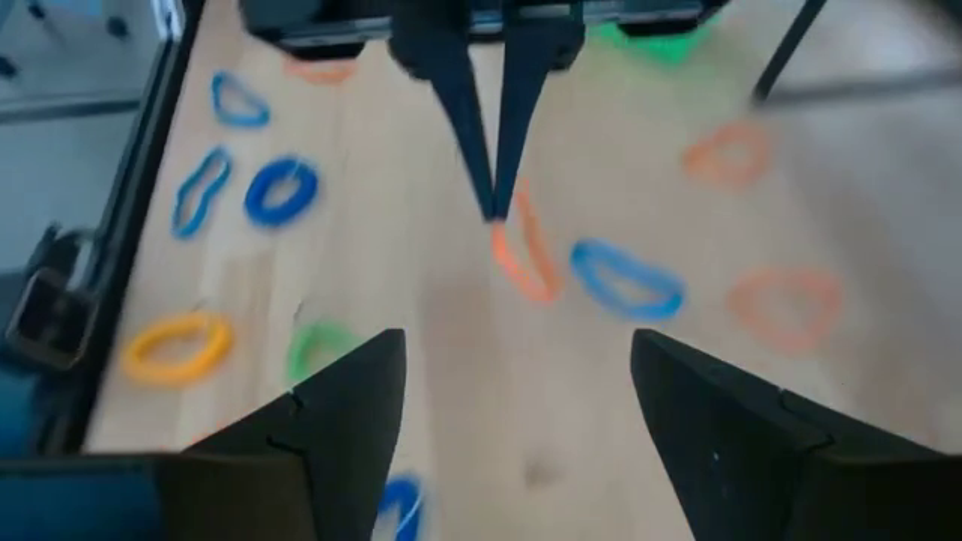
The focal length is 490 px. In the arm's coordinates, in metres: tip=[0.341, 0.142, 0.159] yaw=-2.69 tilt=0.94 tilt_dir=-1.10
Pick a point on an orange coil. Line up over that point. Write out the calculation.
Orange coil: pixel (809, 283)
Where the gripper would land: (508, 487)
Gap right in the image: about 0.199 m
Gap up in the image: about 0.122 m
Image right, in the arm's axes = (cos(yaw), sin(yaw)) = (cos(-2.69), sin(-2.69)) = (-0.900, -0.436)
Image up, in the arm's axes = (-sin(yaw), cos(yaw)) = (0.436, -0.900)
Move = gap right * image right + gap up * image up = 0.199 * (-0.900, -0.436) + 0.122 * (0.436, -0.900) = (-0.126, -0.197) m
New position = tip + move = (0.341, 0.142) + (-0.126, -0.197) = (0.215, -0.055) m
Length of the move = sqrt((-0.126)^2 + (-0.197)^2) = 0.234 m
Lined up before moving (within 0.02 m)? 0.234 >= 0.02, so no
